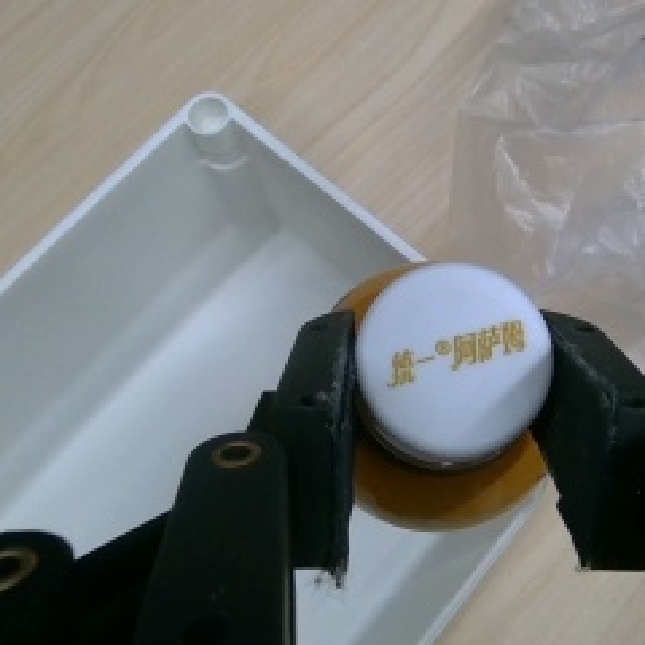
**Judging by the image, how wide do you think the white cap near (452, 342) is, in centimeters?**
The span of the white cap near (452, 342) from edge to edge is 3.1 cm.

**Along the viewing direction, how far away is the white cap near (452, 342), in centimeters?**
The distance between the lens and the white cap near (452, 342) is 9.3 cm.

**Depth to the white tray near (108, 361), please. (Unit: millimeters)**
Seen from the camera, the white tray near (108, 361) lies at a depth of 287 mm.

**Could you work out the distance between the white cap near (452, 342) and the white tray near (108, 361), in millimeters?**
The Euclidean distance from the white cap near (452, 342) to the white tray near (108, 361) measures 246 mm.

